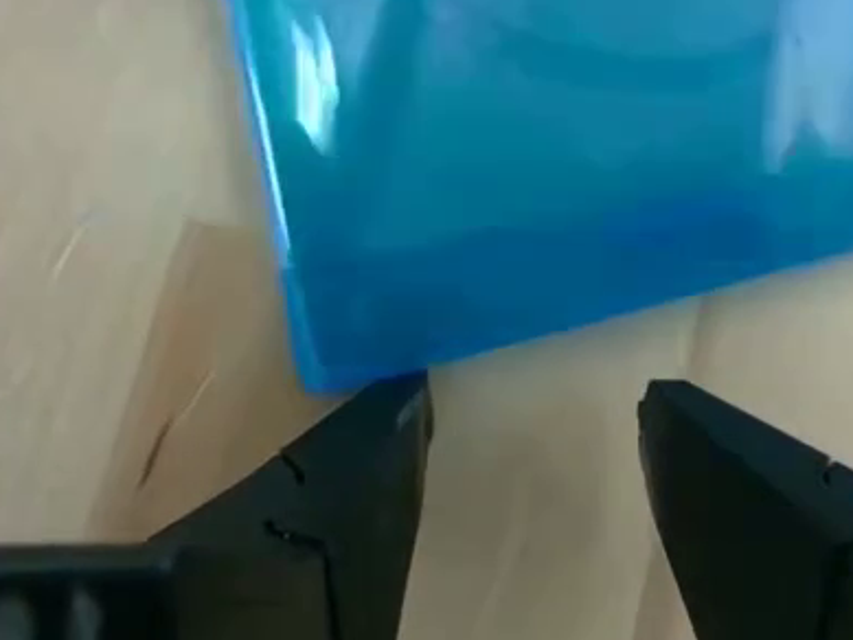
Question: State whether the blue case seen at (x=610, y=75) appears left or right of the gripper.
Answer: right

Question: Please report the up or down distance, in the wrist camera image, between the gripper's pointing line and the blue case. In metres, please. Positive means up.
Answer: +0.048

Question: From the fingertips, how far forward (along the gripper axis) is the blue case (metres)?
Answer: 0.011

